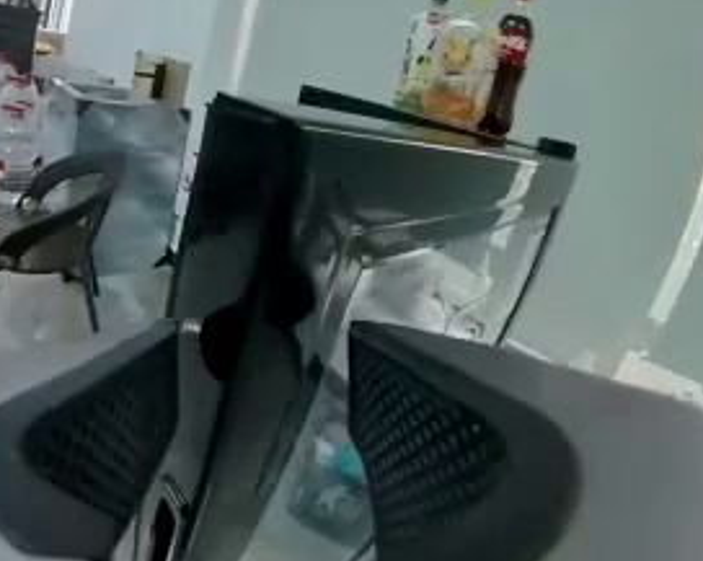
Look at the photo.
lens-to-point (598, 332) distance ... 1.10m.
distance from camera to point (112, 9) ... 1.84m.
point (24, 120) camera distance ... 1.43m.
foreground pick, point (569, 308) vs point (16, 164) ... Point (569, 308).
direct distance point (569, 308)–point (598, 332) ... 0.10m.
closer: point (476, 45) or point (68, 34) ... Point (476, 45).
